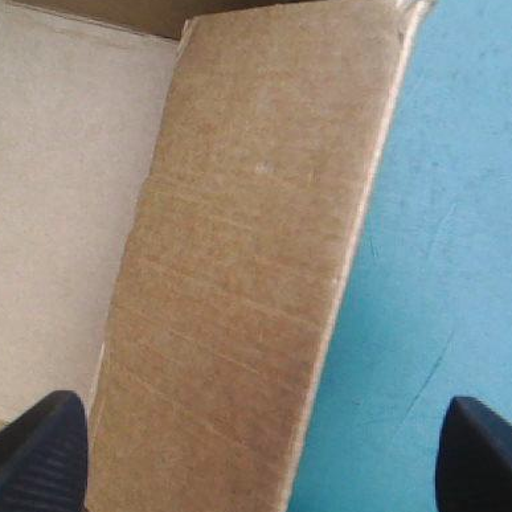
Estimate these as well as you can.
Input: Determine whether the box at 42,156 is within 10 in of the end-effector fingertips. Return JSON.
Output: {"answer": true}
